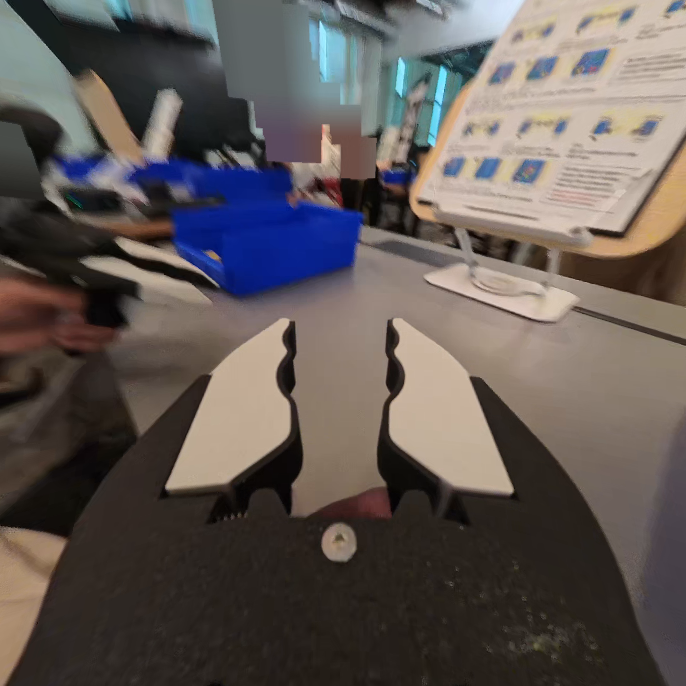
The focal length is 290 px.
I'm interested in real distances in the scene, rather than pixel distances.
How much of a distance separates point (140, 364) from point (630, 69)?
2.155 feet

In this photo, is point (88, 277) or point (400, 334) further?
point (88, 277)

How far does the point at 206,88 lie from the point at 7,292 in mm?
4247

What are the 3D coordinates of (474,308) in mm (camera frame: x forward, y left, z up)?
(460, -210, 55)

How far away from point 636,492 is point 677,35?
1.614 feet

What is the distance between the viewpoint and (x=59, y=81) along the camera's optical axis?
3.31m

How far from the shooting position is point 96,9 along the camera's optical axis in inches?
128.59

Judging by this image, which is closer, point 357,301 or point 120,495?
point 120,495

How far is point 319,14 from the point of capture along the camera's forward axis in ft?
13.40

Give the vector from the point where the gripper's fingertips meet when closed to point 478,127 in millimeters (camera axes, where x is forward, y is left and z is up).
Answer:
(303, -211, 325)

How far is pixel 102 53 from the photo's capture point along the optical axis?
8.600 feet

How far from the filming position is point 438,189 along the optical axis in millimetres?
472

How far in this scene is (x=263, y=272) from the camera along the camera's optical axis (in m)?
0.46

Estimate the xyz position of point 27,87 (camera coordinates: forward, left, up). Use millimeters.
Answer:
(3195, 3501, 2838)

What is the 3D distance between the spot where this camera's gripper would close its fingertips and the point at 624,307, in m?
0.58

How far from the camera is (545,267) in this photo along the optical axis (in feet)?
4.87

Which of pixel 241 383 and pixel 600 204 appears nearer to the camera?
pixel 241 383

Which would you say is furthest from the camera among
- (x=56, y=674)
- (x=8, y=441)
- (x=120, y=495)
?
(x=8, y=441)

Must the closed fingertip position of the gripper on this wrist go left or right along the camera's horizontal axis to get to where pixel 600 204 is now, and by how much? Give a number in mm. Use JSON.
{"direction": "right", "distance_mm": 304}

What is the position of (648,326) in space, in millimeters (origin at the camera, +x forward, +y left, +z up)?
(428, -454, 24)

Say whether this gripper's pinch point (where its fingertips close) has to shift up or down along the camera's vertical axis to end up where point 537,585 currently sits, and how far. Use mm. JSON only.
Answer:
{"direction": "down", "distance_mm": 47}

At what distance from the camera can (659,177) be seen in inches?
12.31

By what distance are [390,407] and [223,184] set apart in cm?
100.1

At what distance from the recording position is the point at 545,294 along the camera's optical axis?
0.51 m

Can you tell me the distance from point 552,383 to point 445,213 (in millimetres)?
286

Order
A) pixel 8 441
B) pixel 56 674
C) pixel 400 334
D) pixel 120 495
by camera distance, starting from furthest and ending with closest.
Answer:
pixel 8 441
pixel 400 334
pixel 120 495
pixel 56 674

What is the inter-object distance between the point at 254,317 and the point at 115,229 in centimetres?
50.1
